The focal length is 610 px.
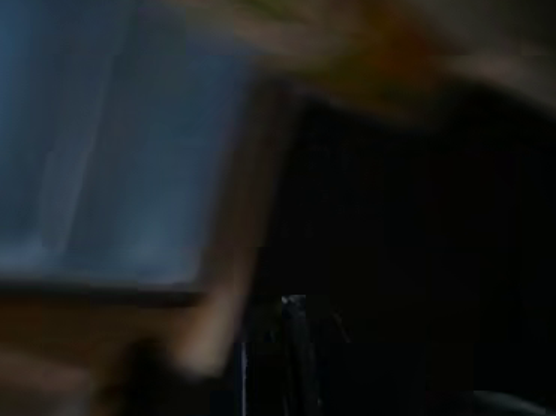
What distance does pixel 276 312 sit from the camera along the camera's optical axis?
0.097m

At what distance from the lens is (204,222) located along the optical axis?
751 millimetres

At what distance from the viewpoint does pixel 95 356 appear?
0.826m

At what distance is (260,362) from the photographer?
8.5 centimetres

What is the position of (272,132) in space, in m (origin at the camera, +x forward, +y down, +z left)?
(0.780, -0.097, 0.009)

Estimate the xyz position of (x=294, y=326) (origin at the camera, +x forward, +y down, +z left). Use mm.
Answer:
(92, 18, -2)

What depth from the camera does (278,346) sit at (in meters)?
0.088

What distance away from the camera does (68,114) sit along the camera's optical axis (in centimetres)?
52.8

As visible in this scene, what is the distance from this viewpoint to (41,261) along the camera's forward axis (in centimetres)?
56.1

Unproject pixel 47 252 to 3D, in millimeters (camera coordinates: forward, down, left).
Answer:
(561, 42, 220)

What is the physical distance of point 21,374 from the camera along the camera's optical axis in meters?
0.806

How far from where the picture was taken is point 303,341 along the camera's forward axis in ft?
0.291
